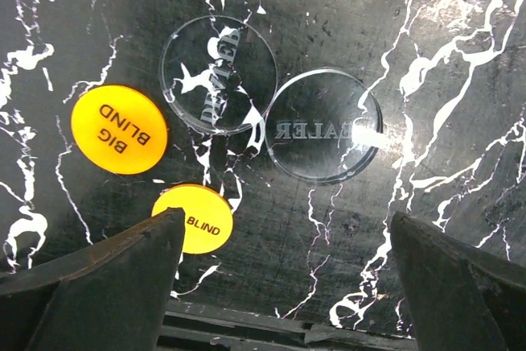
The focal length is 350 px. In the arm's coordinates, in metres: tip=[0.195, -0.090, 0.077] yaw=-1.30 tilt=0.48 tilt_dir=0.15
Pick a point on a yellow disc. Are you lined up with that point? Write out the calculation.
Yellow disc: pixel (118, 127)
Where the gripper would land: (280, 170)
Gap right in the picture ≈ -0.085 m
Gap up in the picture ≈ 0.028 m
Picture right, in the arm's axes = (cos(yaw), sin(yaw)) = (cos(-1.30), sin(-1.30)) = (0.267, -0.964)
Picture up, in the arm's axes = (-sin(yaw), cos(yaw)) = (0.964, 0.267)
Move = gap right × picture right + gap up × picture up = -0.085 × (0.267, -0.964) + 0.028 × (0.964, 0.267) = (0.004, 0.089) m
Target = tip + move = (0.195, -0.090) + (0.004, 0.089) = (0.199, -0.001) m
Distance to move = √(0.004² + 0.089²) = 0.089 m
Lined up (within 0.02 m)? 0.089 ≥ 0.02, so no
